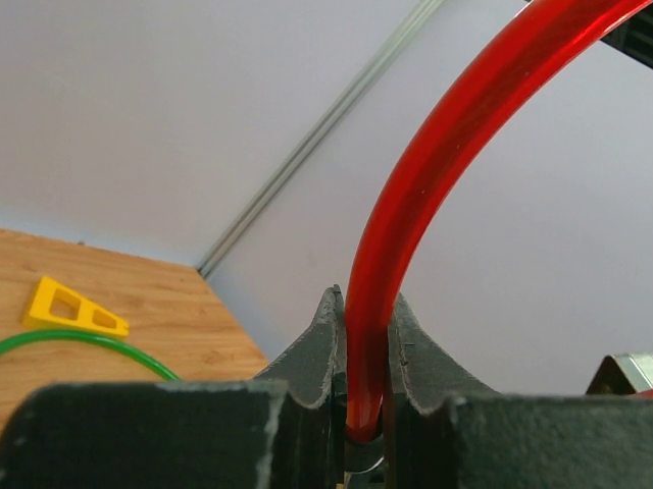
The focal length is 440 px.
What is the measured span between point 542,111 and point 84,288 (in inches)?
33.92

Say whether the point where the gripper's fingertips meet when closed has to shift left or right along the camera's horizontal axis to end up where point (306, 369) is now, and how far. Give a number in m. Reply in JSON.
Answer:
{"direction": "left", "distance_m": 0.019}

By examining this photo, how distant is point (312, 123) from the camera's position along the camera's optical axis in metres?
1.027

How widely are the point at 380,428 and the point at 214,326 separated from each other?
0.810 m

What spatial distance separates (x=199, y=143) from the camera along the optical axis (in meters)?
0.859

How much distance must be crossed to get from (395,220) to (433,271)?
31.11 inches

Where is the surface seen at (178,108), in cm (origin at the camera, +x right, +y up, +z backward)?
(-25.0, 23.2, -78.4)

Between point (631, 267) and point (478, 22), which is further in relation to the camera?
point (478, 22)

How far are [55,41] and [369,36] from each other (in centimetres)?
60.0

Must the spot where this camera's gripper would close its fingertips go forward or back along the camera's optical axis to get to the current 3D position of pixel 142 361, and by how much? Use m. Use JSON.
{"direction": "forward", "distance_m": 0.507}

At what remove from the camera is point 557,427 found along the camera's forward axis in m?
0.031

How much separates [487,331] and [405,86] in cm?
55.9

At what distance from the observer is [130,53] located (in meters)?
0.676

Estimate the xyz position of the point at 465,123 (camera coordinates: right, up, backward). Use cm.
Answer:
(2.7, 2.3, -8.3)

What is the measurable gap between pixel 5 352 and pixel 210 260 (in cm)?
57.6

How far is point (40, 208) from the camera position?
29.06 inches

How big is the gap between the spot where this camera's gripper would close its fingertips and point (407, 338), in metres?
0.048

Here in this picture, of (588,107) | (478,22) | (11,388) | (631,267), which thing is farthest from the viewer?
(478,22)

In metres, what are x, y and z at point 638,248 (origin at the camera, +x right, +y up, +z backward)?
(0.536, -0.006, -0.703)

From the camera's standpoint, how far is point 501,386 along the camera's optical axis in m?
0.760

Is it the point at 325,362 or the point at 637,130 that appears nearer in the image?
the point at 325,362

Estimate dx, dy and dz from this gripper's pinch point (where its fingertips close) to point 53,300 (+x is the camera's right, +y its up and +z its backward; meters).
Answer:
(-0.385, -0.057, -0.493)

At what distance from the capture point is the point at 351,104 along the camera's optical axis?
1.017 metres

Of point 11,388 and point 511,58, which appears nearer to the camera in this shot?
point 511,58

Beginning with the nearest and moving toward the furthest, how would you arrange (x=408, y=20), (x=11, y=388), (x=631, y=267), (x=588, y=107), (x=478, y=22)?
1. (x=11, y=388)
2. (x=631, y=267)
3. (x=588, y=107)
4. (x=478, y=22)
5. (x=408, y=20)

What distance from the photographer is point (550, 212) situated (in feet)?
2.557

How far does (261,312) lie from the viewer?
1.017 metres
